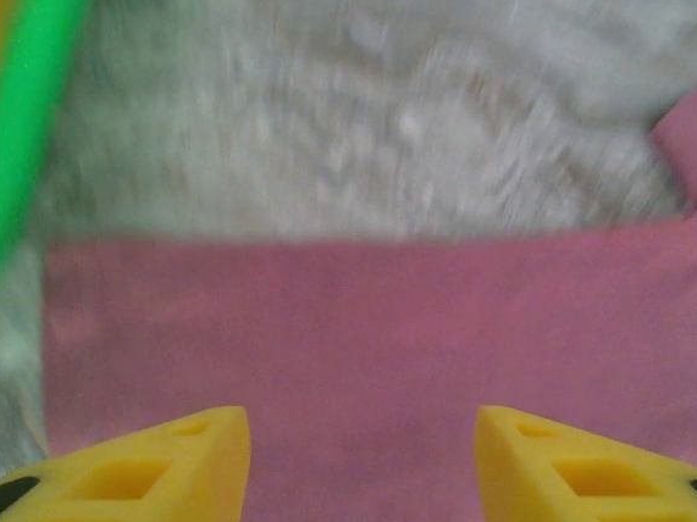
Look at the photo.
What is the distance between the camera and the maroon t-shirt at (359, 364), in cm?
The maroon t-shirt at (359, 364) has a depth from the camera of 24.5 centimetres.
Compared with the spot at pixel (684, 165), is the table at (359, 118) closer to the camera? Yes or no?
yes
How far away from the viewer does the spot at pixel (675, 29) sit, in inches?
Along the camera's viewing axis, the spot at pixel (675, 29) is 14.8 inches out.
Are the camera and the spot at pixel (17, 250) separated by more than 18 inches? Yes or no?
no
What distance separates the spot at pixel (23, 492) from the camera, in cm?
Along the camera's viewing axis, the spot at pixel (23, 492) is 6.2 centimetres out.
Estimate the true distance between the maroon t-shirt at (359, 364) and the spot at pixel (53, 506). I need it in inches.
The maroon t-shirt at (359, 364) and the spot at pixel (53, 506) are 7.6 inches apart.
